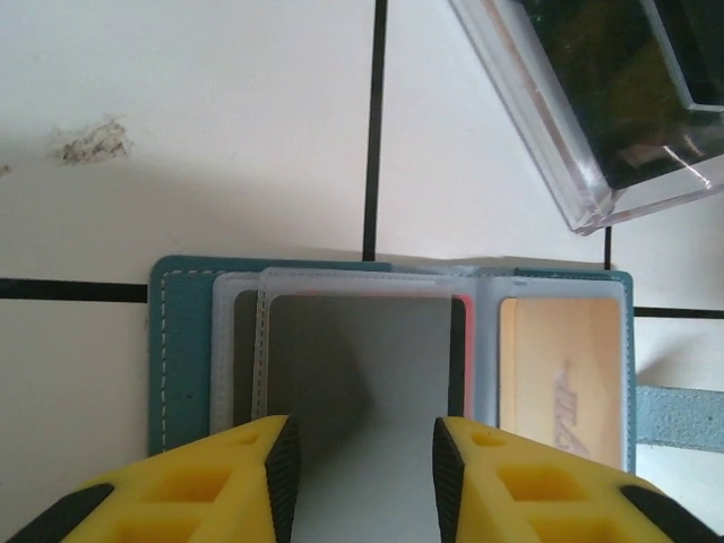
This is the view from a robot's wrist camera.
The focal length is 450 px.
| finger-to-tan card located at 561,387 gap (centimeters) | 7.4 |
